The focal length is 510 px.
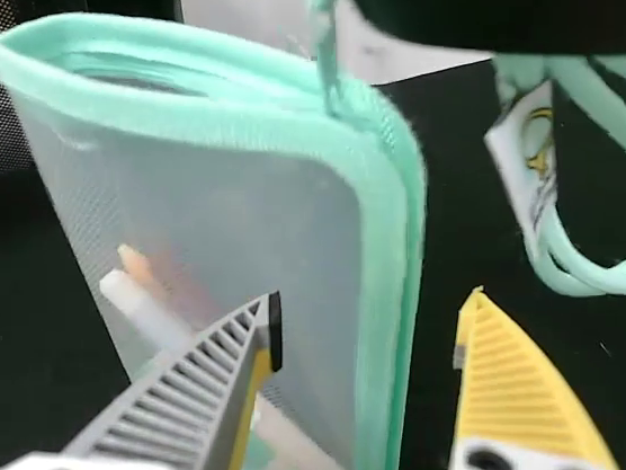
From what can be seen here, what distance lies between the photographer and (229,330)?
117mm

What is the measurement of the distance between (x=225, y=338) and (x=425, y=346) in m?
0.235

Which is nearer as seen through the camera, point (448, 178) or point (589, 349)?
point (589, 349)

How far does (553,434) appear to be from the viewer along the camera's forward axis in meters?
0.085

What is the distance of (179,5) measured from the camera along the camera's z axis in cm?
192.4

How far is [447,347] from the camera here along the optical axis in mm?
322

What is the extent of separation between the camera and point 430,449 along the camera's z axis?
0.904 feet

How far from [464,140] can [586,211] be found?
12.7 cm

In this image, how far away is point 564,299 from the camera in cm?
35.2

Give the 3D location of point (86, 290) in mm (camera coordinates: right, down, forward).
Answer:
(-156, 38, 352)

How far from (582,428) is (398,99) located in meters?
0.498

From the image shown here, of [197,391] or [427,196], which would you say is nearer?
[197,391]

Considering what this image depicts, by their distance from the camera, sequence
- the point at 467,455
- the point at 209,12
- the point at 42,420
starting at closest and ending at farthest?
the point at 467,455, the point at 42,420, the point at 209,12

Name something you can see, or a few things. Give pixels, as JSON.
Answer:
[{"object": "pouch", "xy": [216, 202]}]

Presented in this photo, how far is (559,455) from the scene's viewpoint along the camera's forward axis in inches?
3.12

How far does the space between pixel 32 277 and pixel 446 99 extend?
427 mm

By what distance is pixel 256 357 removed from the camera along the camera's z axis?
113 mm

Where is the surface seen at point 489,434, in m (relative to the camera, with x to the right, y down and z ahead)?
(0.029, 0.032, 0.085)
